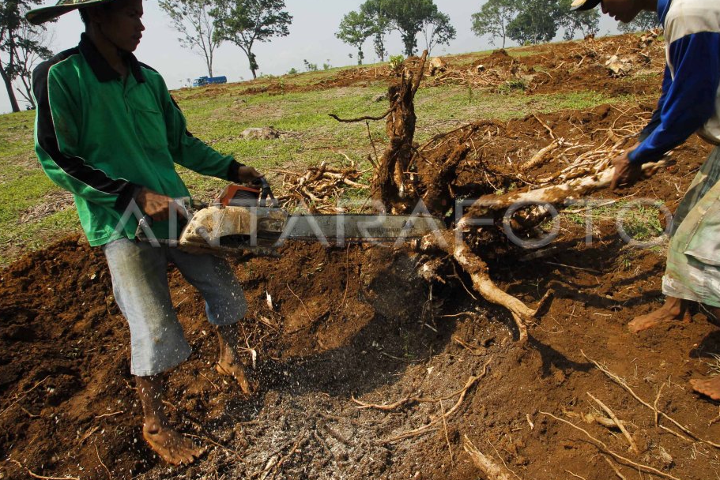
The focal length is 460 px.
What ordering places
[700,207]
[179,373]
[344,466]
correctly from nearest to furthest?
[700,207] < [344,466] < [179,373]

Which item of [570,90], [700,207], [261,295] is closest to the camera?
[700,207]

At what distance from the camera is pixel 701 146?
4.29 meters

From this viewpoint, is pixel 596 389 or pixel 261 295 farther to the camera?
pixel 261 295

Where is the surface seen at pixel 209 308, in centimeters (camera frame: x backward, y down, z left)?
(-253, 36, 80)

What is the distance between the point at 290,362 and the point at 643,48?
42.9ft

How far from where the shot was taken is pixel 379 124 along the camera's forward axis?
840 cm

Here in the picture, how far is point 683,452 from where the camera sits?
177cm

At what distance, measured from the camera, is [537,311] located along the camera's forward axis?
1.98m

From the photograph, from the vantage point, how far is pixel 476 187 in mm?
3193

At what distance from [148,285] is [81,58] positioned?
965mm

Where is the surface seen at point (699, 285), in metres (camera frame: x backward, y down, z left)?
(-1.90, 0.20, -1.46)

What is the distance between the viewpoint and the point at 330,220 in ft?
8.10

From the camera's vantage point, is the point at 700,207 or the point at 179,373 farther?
the point at 179,373

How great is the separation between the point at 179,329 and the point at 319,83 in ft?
53.2

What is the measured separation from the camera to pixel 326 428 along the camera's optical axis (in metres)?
2.41

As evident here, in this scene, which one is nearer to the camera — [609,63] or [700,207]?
[700,207]

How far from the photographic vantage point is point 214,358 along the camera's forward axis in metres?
2.84

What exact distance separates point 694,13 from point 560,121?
454cm

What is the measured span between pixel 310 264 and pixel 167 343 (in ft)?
4.55

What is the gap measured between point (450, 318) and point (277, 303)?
1185mm

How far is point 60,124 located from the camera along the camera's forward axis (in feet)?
5.94

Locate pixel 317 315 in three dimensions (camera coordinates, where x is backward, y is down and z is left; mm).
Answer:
(-3088, 497, 277)
